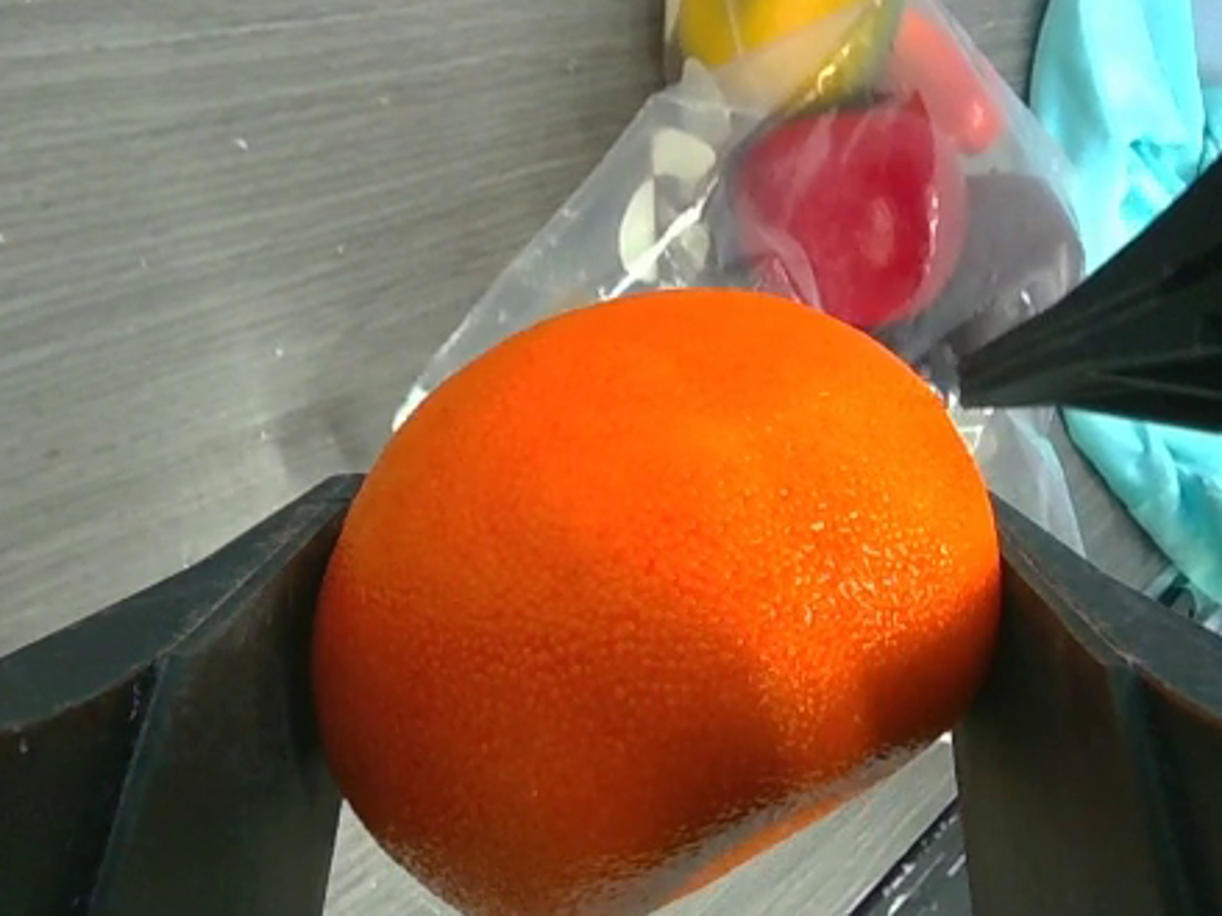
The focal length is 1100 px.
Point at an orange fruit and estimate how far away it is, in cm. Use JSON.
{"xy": [658, 586], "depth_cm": 9.5}
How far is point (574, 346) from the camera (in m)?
0.112
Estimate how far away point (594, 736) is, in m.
0.093
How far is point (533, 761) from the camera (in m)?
0.094
